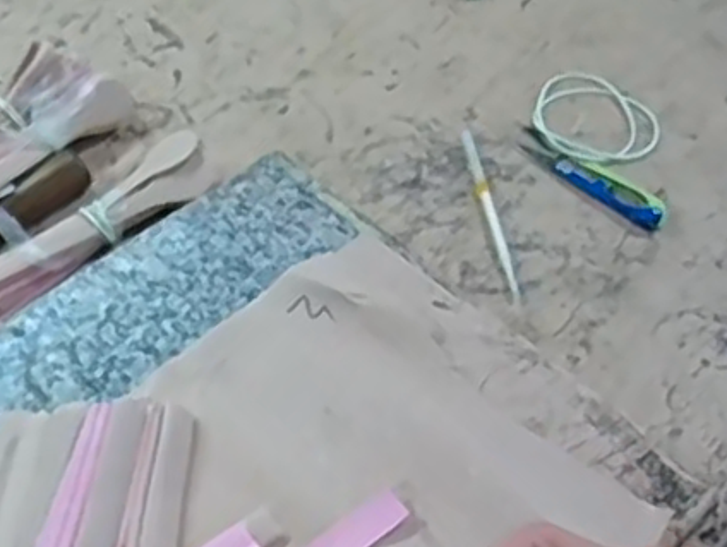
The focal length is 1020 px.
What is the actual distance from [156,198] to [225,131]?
8.4 centimetres

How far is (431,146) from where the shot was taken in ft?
1.977

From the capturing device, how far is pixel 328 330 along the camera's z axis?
1.623ft

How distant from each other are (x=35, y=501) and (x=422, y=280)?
8.27 inches

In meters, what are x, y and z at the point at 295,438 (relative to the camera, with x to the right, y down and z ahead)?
(-0.030, 0.074, 0.460)

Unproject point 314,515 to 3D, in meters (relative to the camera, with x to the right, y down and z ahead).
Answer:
(-0.021, 0.102, 0.435)

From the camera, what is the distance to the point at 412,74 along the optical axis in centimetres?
64.6

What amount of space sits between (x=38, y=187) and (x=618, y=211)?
1.058 ft

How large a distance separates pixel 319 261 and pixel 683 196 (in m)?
0.211

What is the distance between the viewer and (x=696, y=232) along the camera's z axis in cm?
55.7

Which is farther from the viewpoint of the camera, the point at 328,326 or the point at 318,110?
the point at 318,110

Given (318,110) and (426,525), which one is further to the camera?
(318,110)

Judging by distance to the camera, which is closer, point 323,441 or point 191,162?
point 323,441

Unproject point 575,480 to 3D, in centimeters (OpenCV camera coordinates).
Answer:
(9.1, 8.9, 44.1)

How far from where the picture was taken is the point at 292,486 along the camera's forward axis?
44.4 centimetres

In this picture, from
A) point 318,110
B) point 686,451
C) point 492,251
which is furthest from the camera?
point 318,110

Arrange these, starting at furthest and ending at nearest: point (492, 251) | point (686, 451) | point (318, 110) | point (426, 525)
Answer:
point (318, 110) > point (492, 251) > point (686, 451) > point (426, 525)

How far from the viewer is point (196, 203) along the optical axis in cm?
55.6

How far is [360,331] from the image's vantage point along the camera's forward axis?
492 millimetres

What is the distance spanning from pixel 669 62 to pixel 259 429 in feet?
1.181

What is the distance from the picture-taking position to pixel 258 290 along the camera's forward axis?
520 mm

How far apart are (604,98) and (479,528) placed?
306mm

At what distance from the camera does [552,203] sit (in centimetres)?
57.2
